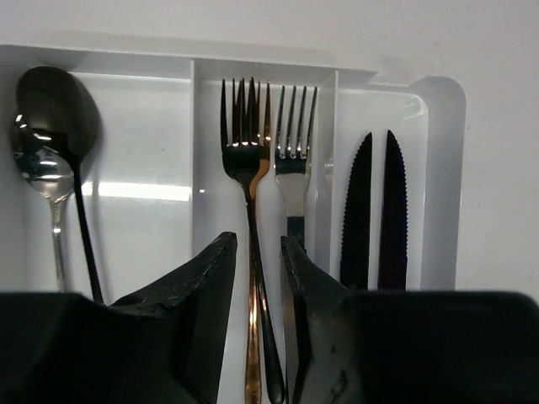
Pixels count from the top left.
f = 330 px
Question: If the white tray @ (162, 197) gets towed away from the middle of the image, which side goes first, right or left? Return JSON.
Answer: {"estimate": "left"}

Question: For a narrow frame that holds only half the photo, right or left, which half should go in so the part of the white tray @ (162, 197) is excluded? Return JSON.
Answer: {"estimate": "right"}

